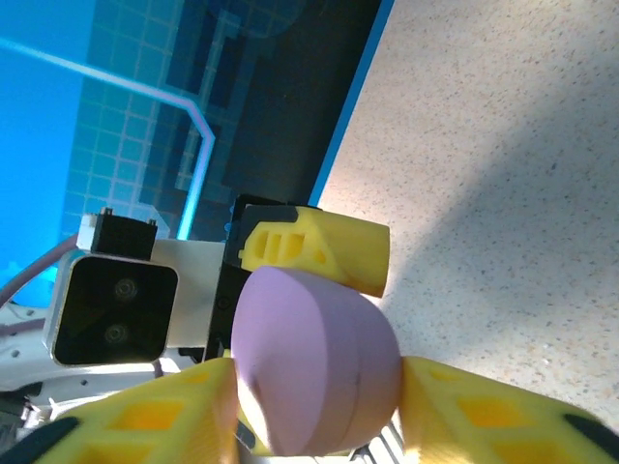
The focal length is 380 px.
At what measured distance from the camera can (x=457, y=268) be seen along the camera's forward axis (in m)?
0.369

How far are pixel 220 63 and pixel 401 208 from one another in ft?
1.256

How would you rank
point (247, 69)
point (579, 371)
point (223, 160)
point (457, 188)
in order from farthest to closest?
point (223, 160), point (247, 69), point (457, 188), point (579, 371)

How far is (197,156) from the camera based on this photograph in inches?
25.65

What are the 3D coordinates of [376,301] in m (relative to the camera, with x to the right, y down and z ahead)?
(0.082, 0.081, 0.472)

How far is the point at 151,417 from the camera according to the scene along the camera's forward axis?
71 mm

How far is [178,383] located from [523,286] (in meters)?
0.303

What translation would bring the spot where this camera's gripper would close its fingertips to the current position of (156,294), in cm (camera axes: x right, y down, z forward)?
(-6.4, -1.1, 6.0)

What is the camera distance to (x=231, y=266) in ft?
0.560

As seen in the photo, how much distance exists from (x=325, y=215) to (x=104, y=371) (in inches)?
15.71

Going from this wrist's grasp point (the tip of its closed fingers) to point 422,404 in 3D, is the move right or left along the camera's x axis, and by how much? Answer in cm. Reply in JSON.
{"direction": "right", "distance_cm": 1.9}

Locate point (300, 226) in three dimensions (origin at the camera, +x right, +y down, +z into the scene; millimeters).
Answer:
(-4, -3, 126)

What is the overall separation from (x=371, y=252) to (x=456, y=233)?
0.961 feet

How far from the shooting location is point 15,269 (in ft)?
2.057

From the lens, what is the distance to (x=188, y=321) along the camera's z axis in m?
0.172

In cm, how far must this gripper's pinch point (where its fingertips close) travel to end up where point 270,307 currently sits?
2.0

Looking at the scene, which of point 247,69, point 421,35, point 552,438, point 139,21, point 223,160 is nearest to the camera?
point 552,438

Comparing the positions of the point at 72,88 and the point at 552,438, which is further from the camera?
the point at 72,88

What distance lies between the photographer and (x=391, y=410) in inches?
3.24

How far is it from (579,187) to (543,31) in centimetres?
15.8

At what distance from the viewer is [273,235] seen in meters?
0.137

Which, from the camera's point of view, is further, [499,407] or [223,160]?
[223,160]

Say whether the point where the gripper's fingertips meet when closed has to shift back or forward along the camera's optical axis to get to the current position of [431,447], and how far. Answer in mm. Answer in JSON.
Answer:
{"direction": "back", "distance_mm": 30}

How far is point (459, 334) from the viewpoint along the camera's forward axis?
350 millimetres

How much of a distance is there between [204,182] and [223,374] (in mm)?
631

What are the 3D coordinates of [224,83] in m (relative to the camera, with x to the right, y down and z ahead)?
(-0.142, -0.251, 0.621)

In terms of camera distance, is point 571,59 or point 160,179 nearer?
point 571,59
